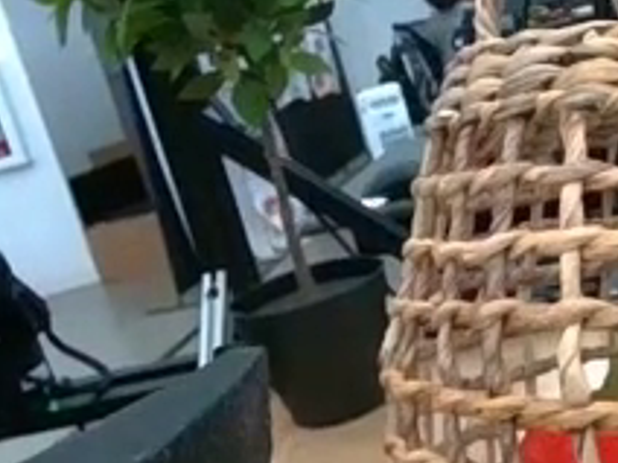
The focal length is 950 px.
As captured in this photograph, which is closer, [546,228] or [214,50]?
[546,228]

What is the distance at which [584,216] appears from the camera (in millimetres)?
254

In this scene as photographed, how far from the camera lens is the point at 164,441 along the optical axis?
0.275ft

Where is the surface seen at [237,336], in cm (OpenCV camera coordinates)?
(-5.0, 8.0, 75.5)

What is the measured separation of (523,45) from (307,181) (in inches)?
19.79

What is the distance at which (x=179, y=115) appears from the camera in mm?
775

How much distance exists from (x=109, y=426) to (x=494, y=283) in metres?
0.195

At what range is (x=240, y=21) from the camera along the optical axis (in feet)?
2.135

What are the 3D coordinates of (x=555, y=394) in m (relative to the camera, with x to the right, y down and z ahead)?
(0.066, 0.044, 0.247)

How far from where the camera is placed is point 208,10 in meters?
0.640

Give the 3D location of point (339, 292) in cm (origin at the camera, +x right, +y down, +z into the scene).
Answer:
(2.5, 4.4, 69.7)

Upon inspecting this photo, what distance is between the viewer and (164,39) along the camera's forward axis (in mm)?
678

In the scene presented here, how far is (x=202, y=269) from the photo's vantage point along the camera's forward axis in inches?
32.21

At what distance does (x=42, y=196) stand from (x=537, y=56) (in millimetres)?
5614

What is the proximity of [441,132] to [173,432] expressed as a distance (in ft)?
0.798

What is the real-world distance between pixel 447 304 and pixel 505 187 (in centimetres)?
4.0

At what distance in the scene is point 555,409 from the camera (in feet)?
0.796

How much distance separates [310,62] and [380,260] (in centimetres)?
17.3

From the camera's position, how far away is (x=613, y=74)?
10.22 inches
